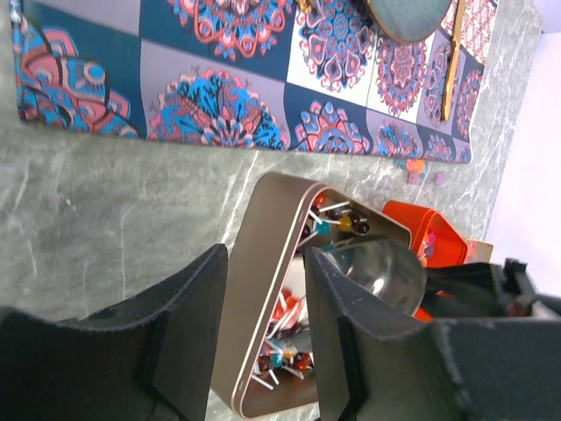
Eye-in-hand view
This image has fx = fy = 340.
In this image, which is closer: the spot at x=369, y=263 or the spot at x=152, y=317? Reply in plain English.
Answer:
Going with the spot at x=152, y=317.
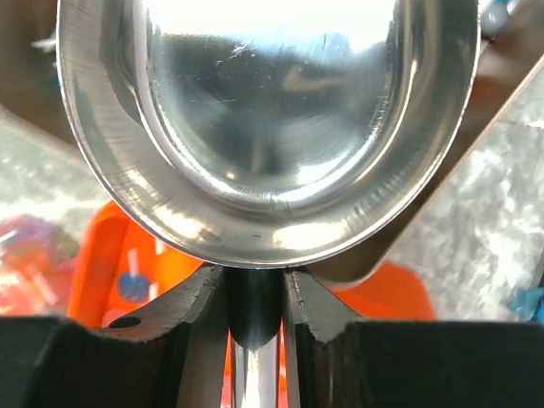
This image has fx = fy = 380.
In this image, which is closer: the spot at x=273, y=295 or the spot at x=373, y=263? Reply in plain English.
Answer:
Going with the spot at x=273, y=295.
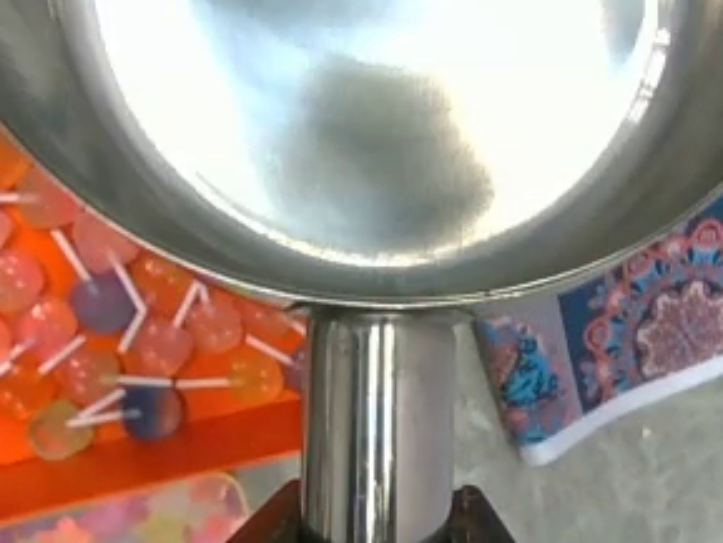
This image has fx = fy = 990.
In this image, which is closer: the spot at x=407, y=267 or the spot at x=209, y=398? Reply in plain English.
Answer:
Going with the spot at x=407, y=267.
